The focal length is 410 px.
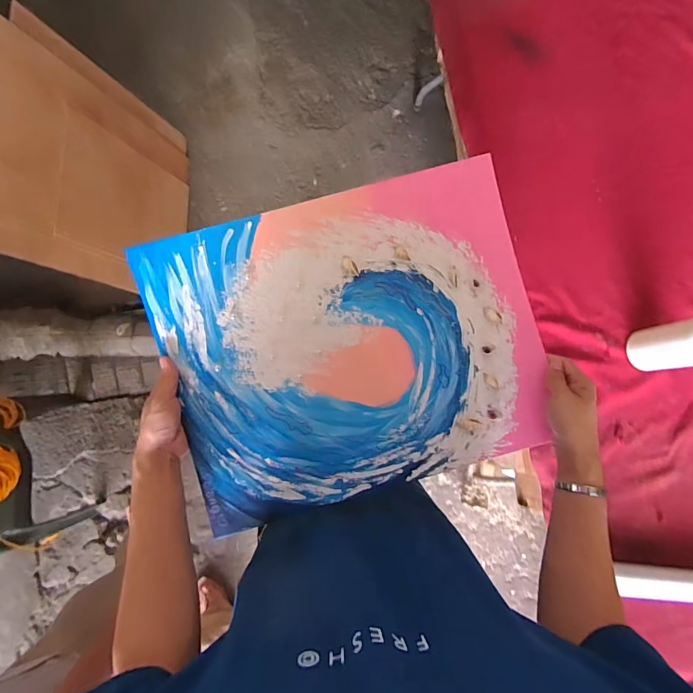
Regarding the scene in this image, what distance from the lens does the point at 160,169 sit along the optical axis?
1421 millimetres

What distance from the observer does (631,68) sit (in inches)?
31.81

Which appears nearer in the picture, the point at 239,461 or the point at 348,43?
the point at 239,461

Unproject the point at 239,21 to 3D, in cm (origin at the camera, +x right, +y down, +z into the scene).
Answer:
(-43.8, -133.2, 166.6)

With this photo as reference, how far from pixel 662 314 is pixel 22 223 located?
1466mm

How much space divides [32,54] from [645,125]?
145.4cm

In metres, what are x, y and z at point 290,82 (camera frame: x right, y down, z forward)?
(-0.225, -1.060, 1.631)

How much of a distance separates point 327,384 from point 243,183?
1.258 meters

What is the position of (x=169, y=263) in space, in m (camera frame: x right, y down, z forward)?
(-0.229, -0.107, 0.527)

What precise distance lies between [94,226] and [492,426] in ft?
4.077

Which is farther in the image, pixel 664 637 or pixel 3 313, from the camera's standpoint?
pixel 3 313

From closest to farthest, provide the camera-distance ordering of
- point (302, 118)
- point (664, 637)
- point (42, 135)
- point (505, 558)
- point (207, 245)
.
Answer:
point (207, 245) < point (664, 637) < point (42, 135) < point (505, 558) < point (302, 118)

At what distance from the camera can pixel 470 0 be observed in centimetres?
82.0

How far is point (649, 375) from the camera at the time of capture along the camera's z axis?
2.412ft

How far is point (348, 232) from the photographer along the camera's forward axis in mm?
540

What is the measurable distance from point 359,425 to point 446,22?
894 mm

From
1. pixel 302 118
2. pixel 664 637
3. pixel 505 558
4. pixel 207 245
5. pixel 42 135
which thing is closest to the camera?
pixel 207 245

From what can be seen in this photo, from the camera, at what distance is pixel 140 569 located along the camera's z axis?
458mm

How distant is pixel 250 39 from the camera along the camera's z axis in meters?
1.654

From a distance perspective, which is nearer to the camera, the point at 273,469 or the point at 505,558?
the point at 273,469

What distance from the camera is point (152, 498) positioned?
49.2 cm

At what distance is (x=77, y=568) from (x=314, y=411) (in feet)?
4.696

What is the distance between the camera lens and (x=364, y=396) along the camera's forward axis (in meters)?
0.552
